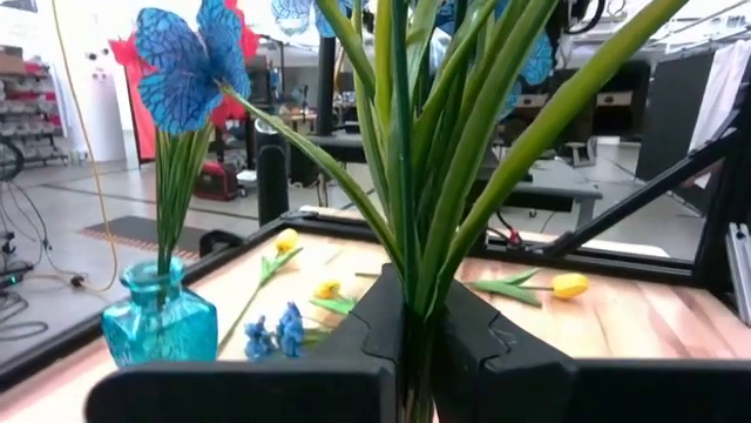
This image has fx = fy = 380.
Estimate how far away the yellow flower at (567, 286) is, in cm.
49.2
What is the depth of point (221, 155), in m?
4.30
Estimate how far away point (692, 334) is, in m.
0.46
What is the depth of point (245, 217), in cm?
340.0
